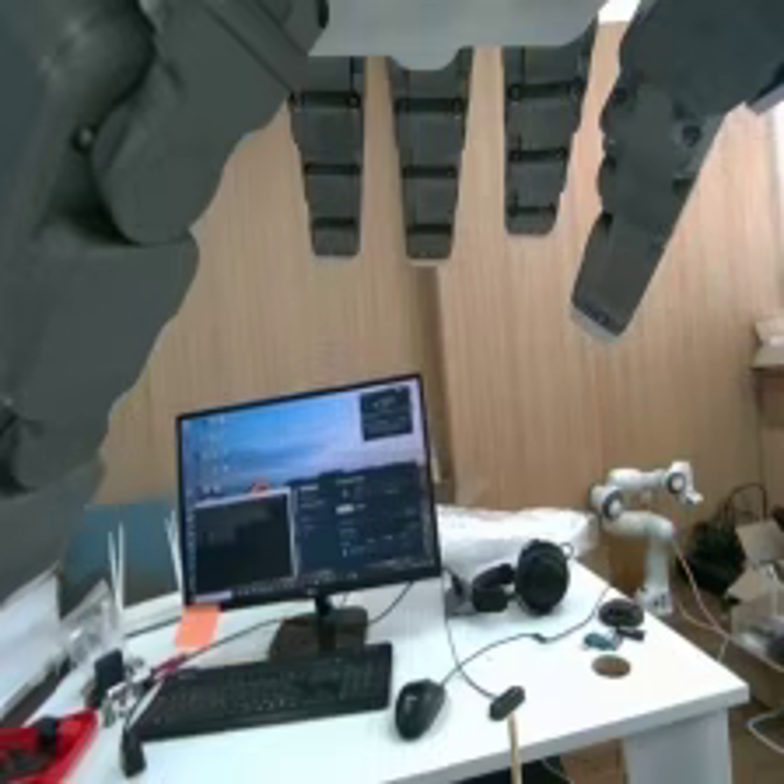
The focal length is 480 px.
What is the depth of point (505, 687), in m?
0.77
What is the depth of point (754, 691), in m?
1.89
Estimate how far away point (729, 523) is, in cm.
277.4
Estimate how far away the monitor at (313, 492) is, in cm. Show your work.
Physical size ≈ 53.5 cm
Opposite edges: (179, 510), (429, 478)
Apparent size = √((429 - 179)² + (510 - 478)²) = 252 px
Distance from the camera = focal length × physical size / apparent size = 480 × 53.5 / 252 = 101.9 cm
